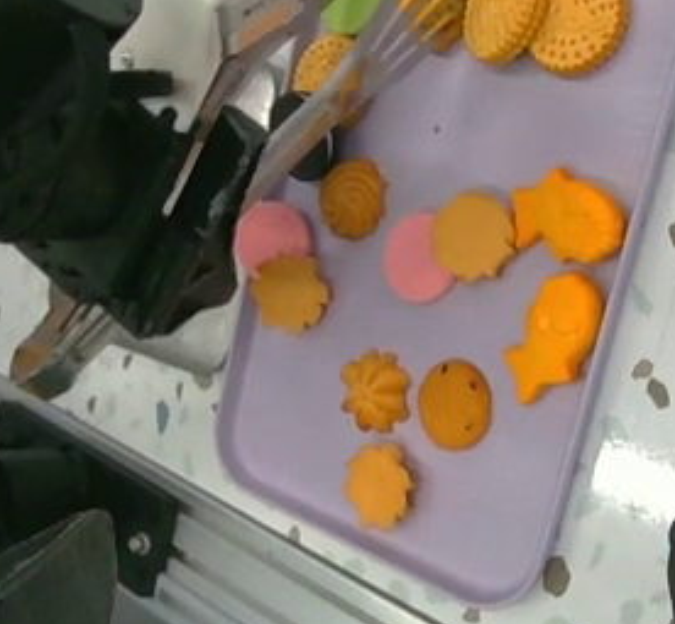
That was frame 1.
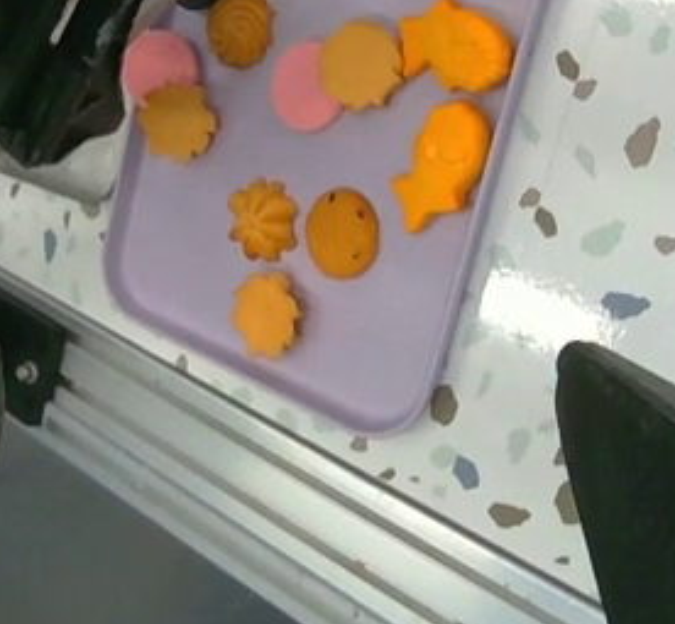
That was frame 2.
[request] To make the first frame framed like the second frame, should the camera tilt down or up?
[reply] down
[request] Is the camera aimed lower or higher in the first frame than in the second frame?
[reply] higher
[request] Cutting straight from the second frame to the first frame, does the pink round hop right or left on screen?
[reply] right
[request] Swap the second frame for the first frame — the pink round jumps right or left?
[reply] right
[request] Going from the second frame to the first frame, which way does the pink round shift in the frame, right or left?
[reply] right
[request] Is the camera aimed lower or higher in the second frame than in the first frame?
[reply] lower
